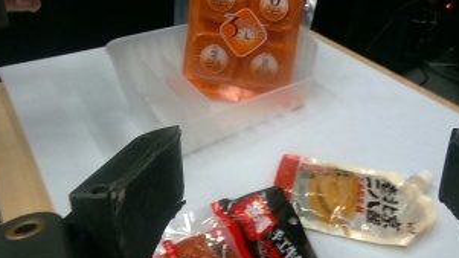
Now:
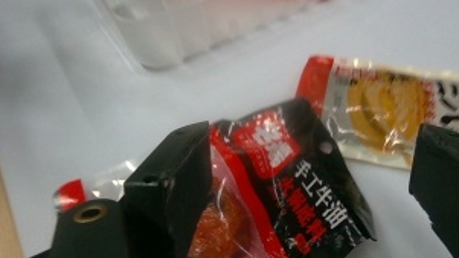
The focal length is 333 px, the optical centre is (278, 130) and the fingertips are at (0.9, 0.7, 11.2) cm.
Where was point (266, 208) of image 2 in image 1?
out of view
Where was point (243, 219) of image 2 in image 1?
out of view
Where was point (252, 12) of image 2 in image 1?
[244, 119]
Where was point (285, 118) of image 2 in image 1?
[267, 199]
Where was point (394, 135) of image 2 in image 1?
[337, 213]
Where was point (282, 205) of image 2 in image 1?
out of view
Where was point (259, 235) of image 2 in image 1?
out of view
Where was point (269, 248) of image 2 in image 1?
out of view
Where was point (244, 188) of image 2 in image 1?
[240, 247]
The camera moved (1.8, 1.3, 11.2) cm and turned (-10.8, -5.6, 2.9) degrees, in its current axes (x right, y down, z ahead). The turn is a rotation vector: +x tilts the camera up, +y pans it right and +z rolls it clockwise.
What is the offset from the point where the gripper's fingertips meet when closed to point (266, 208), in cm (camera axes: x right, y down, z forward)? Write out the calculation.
Match in image 1: out of view, so can't triangulate
Estimated depth ≈ 17.4 cm
Right of the camera = (x − centre x) × depth / focal length = (266 − 278) × 17.4 / 333 = -0.6 cm
Down from the camera = (y − centre y) × depth / focal length = (208 − 130) × 17.4 / 333 = 4.1 cm
From the fingertips = (right, down, depth) − fingertips = (-0.6, 4.1, 17.4) − (0.9, 0.7, 11.2) = (-1.5, 3.4, 6.2) cm
Between the fingers? no
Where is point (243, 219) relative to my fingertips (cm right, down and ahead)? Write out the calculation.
Match in image 1: out of view, so can't triangulate
Estimated depth ≈ 16.7 cm
Right of the camera = (x − centre x) × depth / focal length = (243 − 278) × 16.7 / 333 = -1.8 cm
Down from the camera = (y − centre y) × depth / focal length = (219 − 130) × 16.7 / 333 = 4.5 cm
From the fingertips = (right, down, depth) − fingertips = (-1.8, 4.5, 16.7) − (0.9, 0.7, 11.2) = (-2.7, 3.8, 5.5) cm
Between the fingers? no
